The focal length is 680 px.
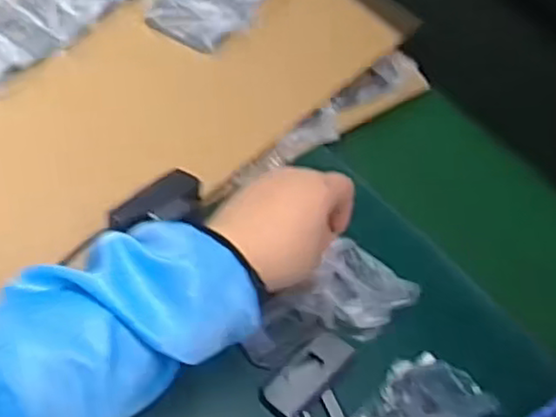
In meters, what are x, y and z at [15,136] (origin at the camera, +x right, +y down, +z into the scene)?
(-0.231, -0.065, 0.577)

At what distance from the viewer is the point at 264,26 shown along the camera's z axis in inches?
25.91

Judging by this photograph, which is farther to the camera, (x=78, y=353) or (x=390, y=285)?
(x=390, y=285)

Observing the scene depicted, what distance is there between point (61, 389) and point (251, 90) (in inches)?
13.90

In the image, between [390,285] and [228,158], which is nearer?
[390,285]

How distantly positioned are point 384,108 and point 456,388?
27.2 cm

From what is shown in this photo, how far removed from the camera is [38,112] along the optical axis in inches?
23.21

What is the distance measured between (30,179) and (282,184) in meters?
0.235

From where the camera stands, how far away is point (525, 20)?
83.1cm

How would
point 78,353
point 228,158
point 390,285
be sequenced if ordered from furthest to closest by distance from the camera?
point 228,158
point 390,285
point 78,353

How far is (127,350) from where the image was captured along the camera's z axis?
1.254 ft

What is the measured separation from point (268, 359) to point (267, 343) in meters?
0.013

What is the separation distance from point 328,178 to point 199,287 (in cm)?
14.4

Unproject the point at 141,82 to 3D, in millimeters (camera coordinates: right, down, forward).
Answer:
(-125, -114, 618)

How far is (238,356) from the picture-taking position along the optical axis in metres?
0.505

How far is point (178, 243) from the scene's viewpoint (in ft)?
1.324

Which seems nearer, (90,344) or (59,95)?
(90,344)

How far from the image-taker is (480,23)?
0.881 m

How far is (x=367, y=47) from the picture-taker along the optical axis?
65.4 cm

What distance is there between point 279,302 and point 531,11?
1.568 ft

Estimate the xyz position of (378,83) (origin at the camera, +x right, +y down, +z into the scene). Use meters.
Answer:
(0.088, -0.112, 0.667)

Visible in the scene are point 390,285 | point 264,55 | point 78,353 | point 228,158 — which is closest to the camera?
point 78,353

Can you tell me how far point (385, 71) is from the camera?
2.191 ft
